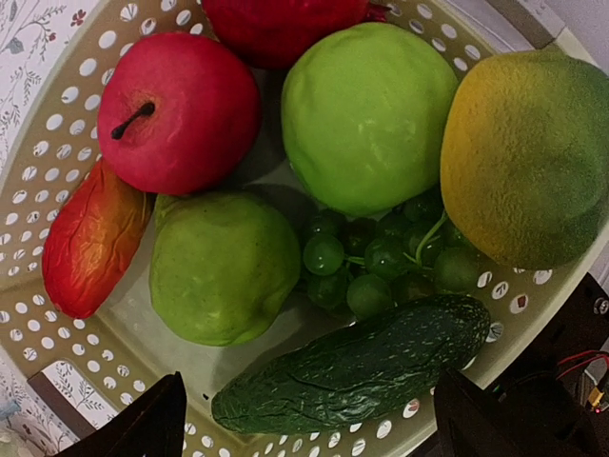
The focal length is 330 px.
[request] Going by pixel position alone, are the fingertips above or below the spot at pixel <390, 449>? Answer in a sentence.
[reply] In the frame, the fingertips are above the spot at pixel <390, 449>.
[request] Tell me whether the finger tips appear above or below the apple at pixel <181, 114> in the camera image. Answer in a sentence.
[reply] In the camera image, the finger tips are below the apple at pixel <181, 114>.
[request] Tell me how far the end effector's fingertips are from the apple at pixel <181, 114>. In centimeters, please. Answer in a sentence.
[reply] The separation between the fingertips and the apple at pixel <181, 114> measures 10.5 cm.
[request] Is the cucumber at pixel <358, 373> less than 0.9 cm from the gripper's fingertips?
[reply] no
